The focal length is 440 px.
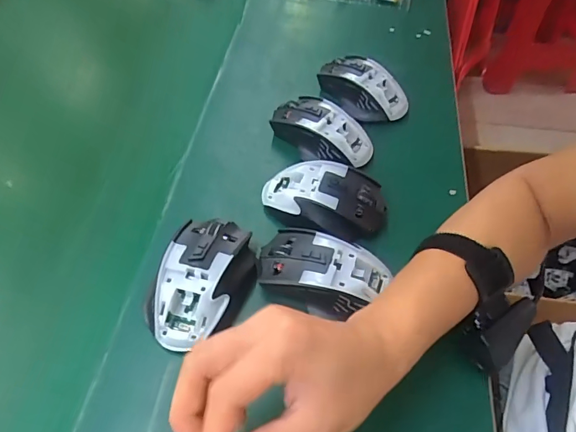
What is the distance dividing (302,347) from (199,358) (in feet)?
0.186

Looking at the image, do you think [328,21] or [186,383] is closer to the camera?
[186,383]

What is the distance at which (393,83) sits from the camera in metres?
0.517

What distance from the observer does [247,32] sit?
615 millimetres

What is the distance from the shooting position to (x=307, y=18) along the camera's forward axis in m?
0.660

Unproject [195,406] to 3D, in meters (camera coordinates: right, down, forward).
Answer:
(-0.048, 0.099, 0.237)

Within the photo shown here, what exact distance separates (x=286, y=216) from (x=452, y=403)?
208 millimetres

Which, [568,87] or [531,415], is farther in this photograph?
[568,87]

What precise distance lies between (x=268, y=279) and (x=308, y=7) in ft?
1.583

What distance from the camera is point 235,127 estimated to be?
510 mm

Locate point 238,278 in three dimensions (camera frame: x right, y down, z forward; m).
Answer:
(-0.040, 0.051, 0.372)

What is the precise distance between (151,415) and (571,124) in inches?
73.20

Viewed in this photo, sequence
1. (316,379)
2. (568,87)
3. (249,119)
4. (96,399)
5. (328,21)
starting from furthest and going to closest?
(568,87), (328,21), (249,119), (96,399), (316,379)

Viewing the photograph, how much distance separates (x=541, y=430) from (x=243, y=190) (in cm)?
35.6

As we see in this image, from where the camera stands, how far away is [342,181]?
1.347 feet

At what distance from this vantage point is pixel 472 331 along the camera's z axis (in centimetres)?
33.3

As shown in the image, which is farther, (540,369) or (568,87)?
(568,87)

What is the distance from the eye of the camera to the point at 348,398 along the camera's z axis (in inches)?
9.49

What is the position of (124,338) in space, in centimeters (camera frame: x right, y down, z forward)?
(-12.9, 9.7, 36.3)

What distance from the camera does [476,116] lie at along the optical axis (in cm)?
163.1

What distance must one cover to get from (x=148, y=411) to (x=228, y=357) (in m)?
0.135

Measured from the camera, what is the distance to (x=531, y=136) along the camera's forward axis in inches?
64.98

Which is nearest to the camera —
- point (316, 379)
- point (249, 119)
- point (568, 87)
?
point (316, 379)
